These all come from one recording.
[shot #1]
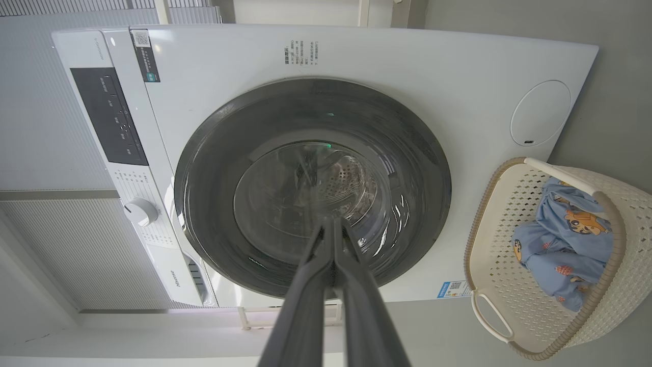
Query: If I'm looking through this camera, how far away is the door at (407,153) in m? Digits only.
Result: 0.382
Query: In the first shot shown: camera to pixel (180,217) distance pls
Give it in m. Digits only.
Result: 0.423
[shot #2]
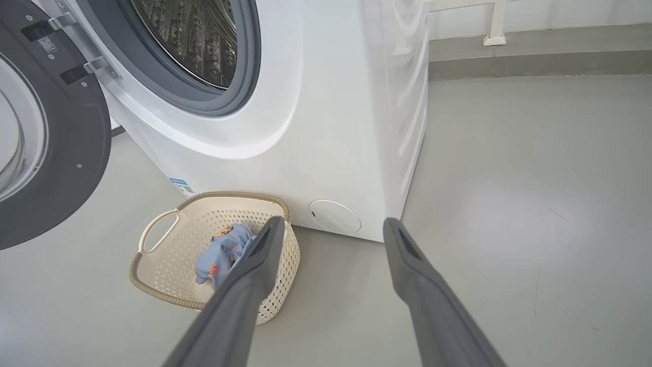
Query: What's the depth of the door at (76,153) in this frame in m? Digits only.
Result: 0.443
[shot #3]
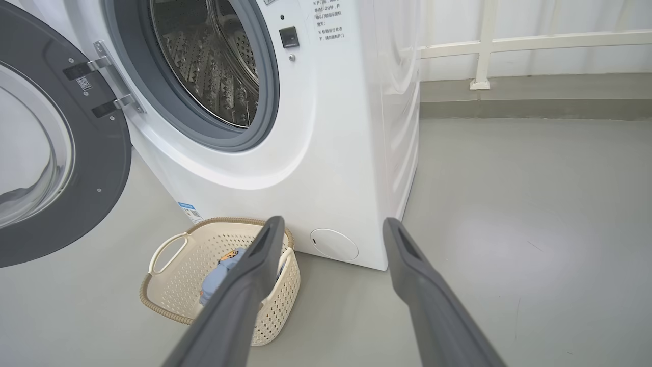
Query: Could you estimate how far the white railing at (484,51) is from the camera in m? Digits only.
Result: 0.896
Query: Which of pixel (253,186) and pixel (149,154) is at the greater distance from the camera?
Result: pixel (149,154)
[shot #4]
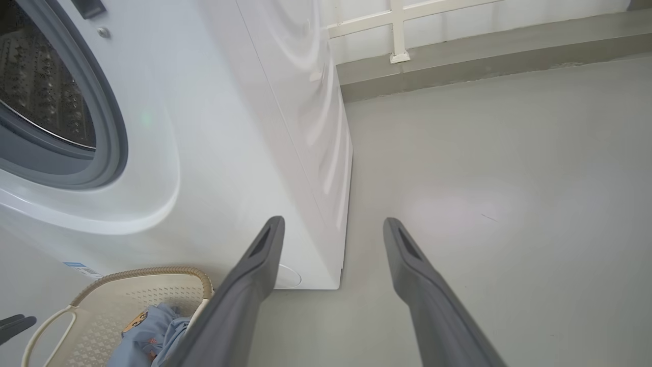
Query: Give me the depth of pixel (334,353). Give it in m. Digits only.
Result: 0.373
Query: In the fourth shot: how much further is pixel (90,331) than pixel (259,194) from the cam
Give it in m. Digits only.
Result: 0.141
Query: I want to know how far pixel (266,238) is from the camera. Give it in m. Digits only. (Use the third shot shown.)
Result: 0.086
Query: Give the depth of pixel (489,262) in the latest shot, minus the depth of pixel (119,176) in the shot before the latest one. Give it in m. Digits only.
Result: -0.104
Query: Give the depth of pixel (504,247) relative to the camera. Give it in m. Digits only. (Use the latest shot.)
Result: 0.417
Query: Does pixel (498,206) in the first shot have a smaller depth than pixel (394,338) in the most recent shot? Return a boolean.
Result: false
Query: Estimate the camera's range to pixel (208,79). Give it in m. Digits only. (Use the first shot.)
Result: 0.349
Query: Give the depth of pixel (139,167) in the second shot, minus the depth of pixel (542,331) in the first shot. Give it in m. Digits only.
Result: 0.665
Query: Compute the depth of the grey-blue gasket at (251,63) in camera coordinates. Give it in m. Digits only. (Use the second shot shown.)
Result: 0.325
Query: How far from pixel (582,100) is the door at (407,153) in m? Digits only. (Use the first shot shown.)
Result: 0.313
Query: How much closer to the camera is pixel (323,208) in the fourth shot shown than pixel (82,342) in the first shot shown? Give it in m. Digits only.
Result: 1.346
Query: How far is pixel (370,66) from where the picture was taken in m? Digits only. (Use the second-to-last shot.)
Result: 0.288
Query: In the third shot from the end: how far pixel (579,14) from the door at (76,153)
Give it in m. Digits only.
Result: 1.465
